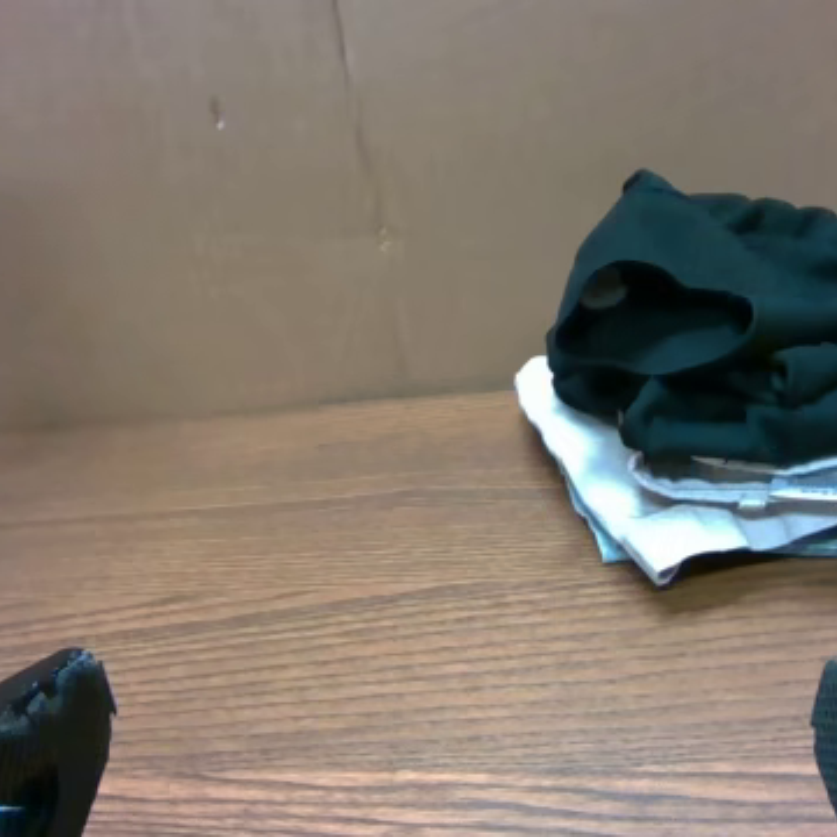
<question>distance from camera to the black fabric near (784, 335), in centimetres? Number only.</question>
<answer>34.0</answer>
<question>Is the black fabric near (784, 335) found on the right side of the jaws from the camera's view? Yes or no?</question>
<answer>yes</answer>
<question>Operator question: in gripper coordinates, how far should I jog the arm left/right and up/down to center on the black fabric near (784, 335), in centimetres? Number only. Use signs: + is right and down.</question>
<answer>(14.5, 3.8)</answer>
